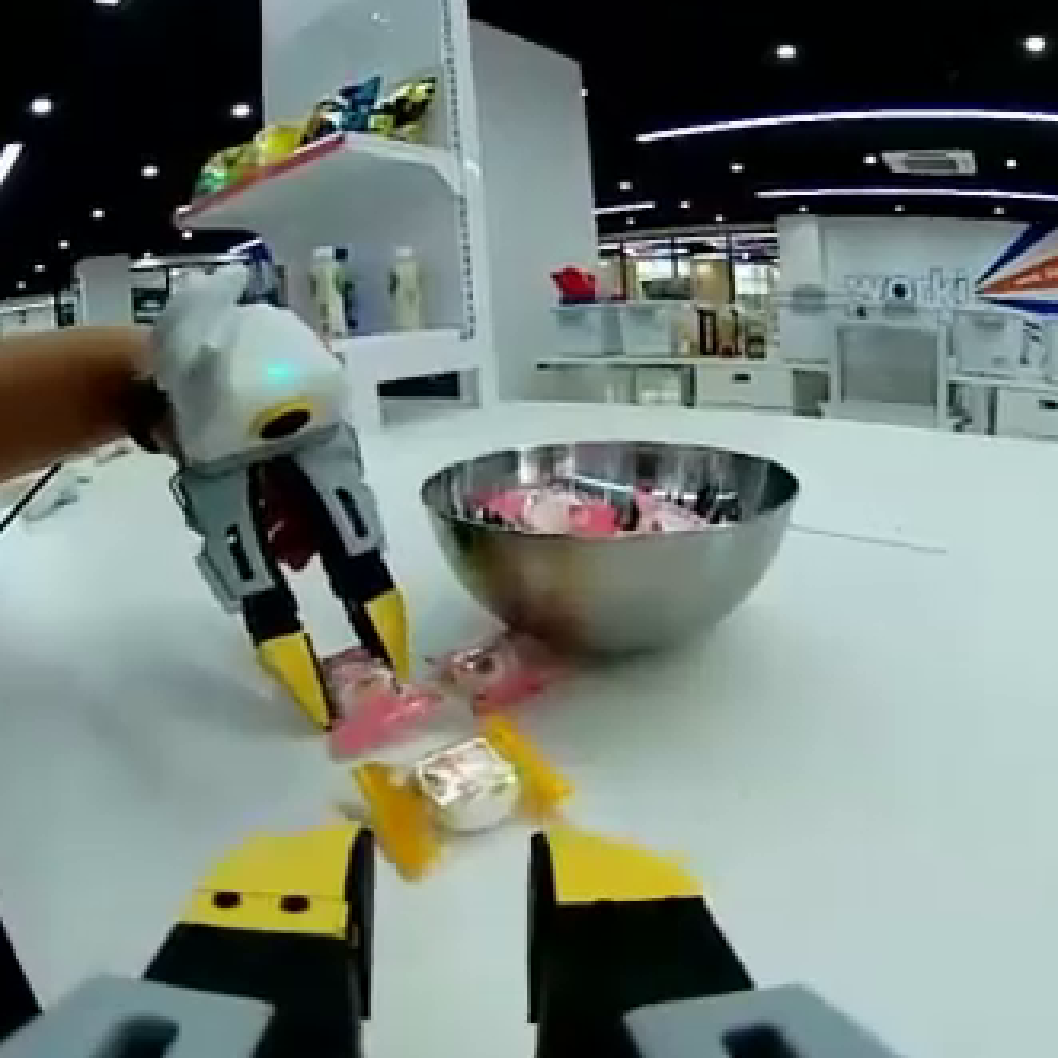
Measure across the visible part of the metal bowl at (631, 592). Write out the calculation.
Real span ≈ 15.7 cm
Edges: (442, 548), (778, 548)
Span in pixels = 778 - 442 = 336 px
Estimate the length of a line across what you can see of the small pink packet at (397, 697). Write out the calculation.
Real span ≈ 4.9 cm
Edges: (333, 704), (438, 694)
Span in pixels = √((438 - 333)² + (704 - 694)²) = 105 px
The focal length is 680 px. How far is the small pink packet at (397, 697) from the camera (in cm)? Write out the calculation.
Distance = focal length × real span / span in pixels = 680 × 4.9 / 105 = 31.7 cm
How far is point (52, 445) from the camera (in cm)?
33.4
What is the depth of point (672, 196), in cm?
612.2
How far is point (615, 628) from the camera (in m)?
0.29
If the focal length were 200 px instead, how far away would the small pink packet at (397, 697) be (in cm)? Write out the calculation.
Distance = focal length × real span / span in pixels = 200 × 4.9 / 105 = 9.3 cm
